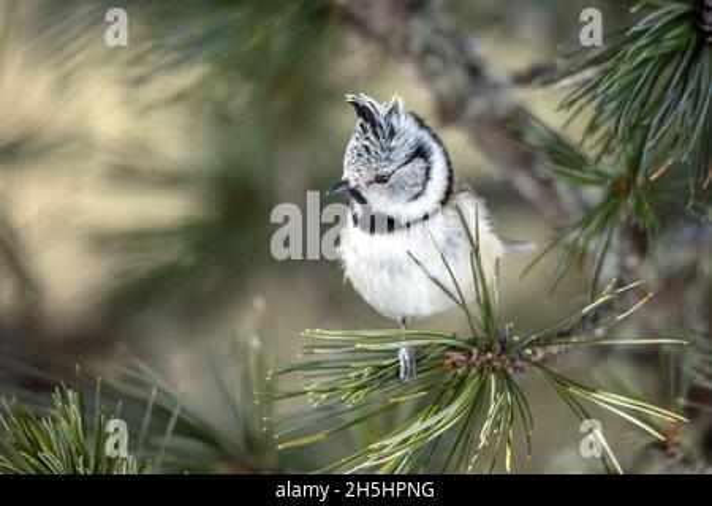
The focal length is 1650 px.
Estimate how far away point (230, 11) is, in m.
0.608
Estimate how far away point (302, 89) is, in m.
0.778
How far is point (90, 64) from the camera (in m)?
0.635
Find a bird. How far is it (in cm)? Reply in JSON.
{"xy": [409, 220], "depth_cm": 60.3}
